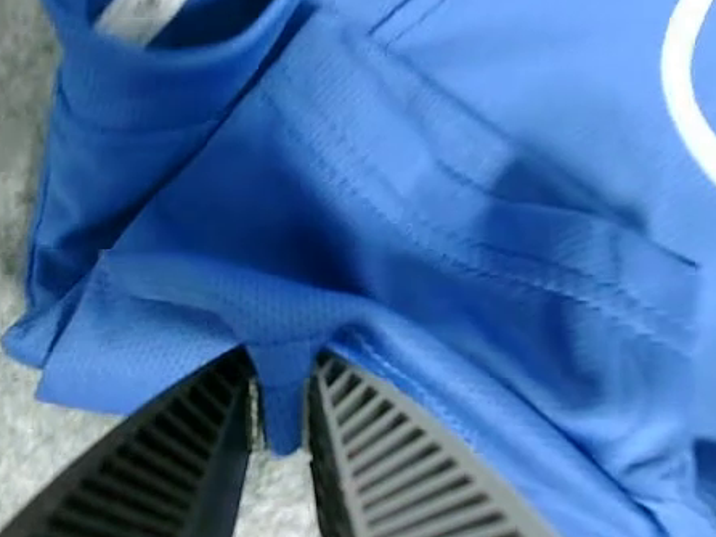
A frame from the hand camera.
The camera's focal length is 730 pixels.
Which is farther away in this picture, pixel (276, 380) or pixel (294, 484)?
Pixel (294, 484).
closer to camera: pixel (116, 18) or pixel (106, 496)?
Pixel (106, 496).
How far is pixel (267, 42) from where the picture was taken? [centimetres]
Around 13.7 cm.
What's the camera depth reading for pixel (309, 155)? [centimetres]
Around 14.3 cm.
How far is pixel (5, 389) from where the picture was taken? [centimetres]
Around 14.9 cm.
